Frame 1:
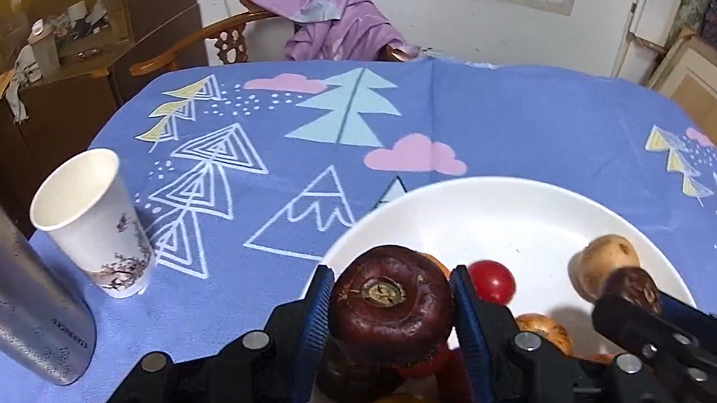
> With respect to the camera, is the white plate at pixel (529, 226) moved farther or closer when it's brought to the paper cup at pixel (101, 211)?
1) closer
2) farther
1)
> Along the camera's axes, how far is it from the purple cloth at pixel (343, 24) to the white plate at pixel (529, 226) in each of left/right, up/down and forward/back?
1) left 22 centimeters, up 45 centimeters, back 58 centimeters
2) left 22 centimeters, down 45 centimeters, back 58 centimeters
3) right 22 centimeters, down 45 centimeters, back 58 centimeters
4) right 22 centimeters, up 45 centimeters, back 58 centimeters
3)
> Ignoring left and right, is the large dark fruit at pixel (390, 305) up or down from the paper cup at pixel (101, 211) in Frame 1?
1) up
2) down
2)
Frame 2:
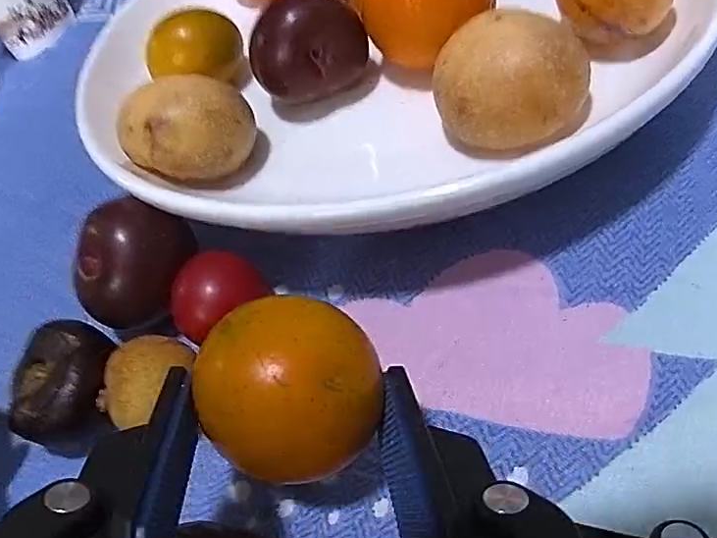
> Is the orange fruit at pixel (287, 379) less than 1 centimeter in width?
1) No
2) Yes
1)
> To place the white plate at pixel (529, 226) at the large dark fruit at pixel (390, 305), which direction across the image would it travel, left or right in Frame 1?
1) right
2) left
2)
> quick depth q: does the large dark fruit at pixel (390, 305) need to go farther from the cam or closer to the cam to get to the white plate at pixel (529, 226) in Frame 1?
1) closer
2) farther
2)
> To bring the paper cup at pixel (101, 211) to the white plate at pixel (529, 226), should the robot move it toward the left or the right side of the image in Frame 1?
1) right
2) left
1)
